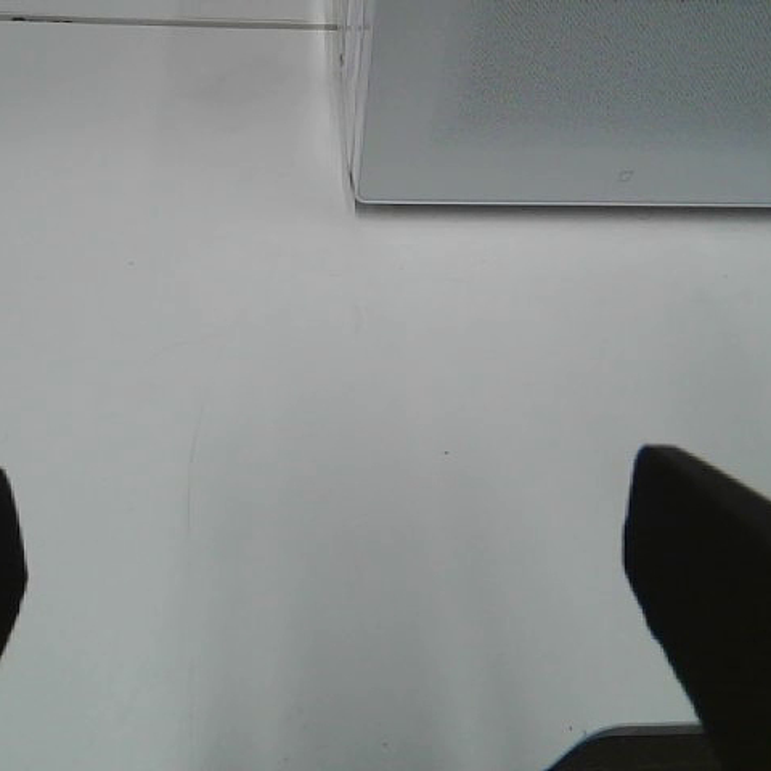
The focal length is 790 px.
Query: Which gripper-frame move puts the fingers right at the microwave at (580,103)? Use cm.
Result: 15.8 centimetres right; 4.1 centimetres up; 39.5 centimetres forward
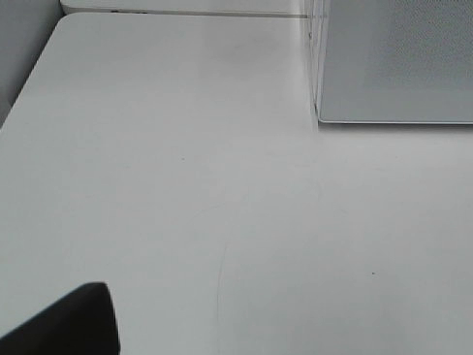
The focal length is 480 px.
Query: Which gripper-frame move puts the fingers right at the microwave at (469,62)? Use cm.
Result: 17.3 centimetres right; 4.1 centimetres up; 39.5 centimetres forward
